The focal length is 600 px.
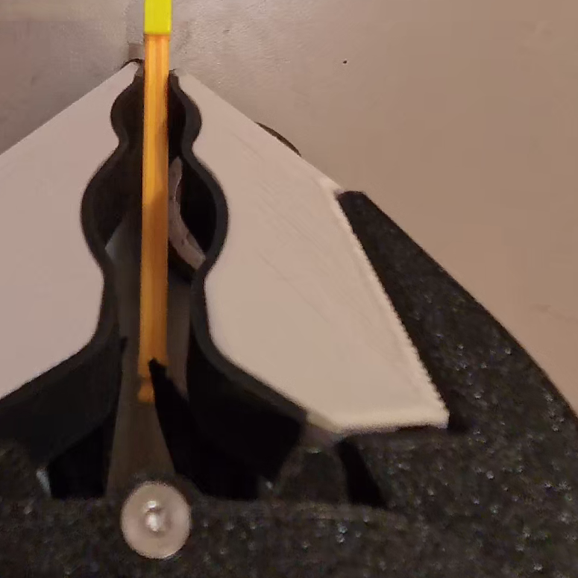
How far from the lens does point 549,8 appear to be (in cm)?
18.7

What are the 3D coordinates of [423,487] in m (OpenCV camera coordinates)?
(0.011, 0.017, 0.068)

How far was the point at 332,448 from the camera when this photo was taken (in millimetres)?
70

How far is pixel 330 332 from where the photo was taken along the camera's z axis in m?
0.079

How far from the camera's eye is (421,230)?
177 millimetres

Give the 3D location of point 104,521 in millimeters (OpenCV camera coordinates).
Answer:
(-16, 19, 55)

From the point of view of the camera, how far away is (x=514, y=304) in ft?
0.612

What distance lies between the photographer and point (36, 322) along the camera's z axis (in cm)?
7.2

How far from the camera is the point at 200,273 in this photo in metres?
0.082

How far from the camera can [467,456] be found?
72 millimetres

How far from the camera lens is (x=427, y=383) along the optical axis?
76 mm
